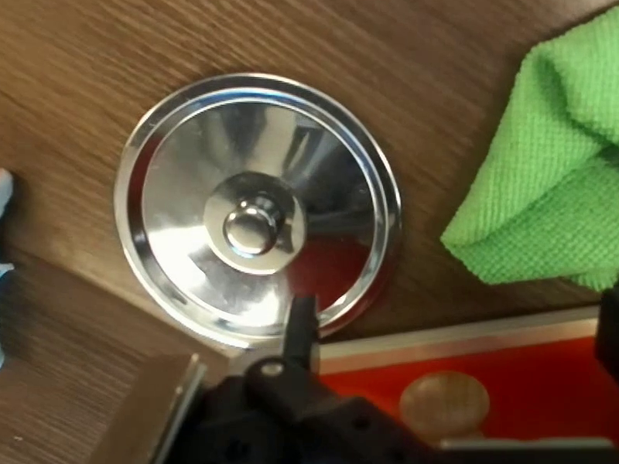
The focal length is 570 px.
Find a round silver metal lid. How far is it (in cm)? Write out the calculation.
Position in the image: (195, 208)
Endpoints: (118, 230), (396, 186)
Size in the image = sqrt((396 - 118)^2 + (230 - 186)^2) = 281 px
Actual size: about 10.0 cm
Depth = focal length * actual size / size in the image = 570 * 10.0 / 281 = 20.3 cm
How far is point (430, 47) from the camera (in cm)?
17.5
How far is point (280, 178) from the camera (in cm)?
19.1
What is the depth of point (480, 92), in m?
0.179
